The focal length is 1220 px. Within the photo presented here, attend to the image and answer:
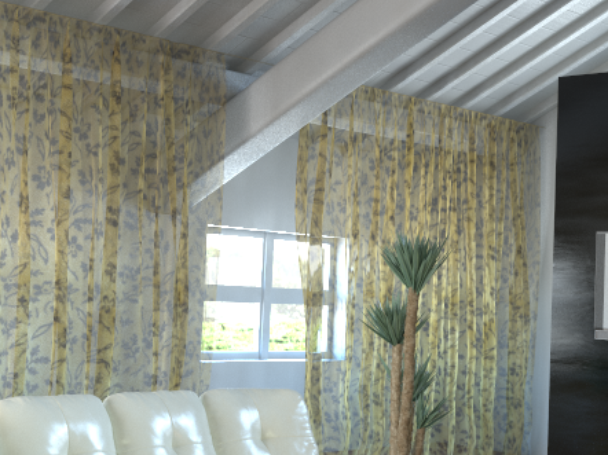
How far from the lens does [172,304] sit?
11.1m

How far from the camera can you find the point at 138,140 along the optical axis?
12029mm

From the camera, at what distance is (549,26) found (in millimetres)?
8460

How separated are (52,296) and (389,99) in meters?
5.38

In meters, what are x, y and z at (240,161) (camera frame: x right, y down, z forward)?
(-0.40, -0.41, 7.56)

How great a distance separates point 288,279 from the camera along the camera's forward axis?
908 centimetres

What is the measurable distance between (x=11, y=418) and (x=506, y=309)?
12.8 m

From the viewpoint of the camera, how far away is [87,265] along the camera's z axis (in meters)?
11.4

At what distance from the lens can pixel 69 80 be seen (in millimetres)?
15913

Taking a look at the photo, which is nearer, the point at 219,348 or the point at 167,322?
the point at 219,348

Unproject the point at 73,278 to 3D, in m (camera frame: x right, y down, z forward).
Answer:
(-2.16, 0.48, 11.34)

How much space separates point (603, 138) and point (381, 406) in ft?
39.0

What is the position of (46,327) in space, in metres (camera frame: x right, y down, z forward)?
(-2.36, 0.92, 11.04)

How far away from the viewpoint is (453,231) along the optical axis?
2082 cm

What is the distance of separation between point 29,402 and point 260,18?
12.3ft

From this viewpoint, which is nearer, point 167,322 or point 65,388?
point 65,388

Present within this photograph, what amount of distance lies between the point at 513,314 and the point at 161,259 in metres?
12.2

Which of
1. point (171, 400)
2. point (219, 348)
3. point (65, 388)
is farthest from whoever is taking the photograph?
point (65, 388)

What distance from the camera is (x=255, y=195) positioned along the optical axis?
8599 millimetres

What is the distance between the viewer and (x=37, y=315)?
11058 mm

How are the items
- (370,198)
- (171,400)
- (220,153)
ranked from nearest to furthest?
(171,400), (220,153), (370,198)

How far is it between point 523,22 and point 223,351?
305 centimetres

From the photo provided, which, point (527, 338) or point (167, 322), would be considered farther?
point (527, 338)
